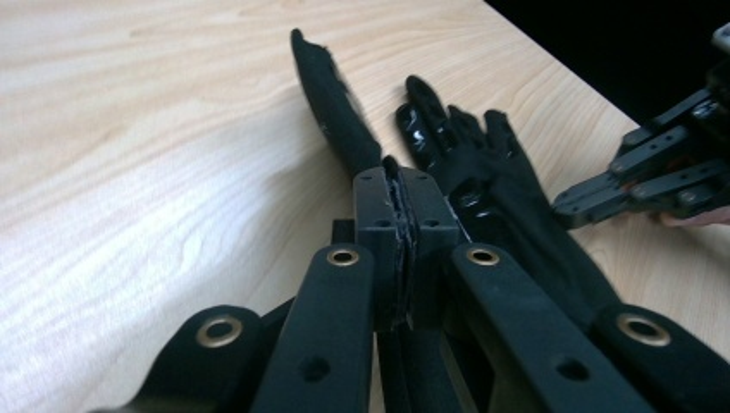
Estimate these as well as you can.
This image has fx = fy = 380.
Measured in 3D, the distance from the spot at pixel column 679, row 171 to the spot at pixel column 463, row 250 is 24.0 centimeters.
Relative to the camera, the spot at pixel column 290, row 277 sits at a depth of 17.3 centimeters.
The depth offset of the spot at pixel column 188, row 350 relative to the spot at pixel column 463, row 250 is -2.4 centimeters.
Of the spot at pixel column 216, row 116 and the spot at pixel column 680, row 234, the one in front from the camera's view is the spot at pixel column 216, row 116.
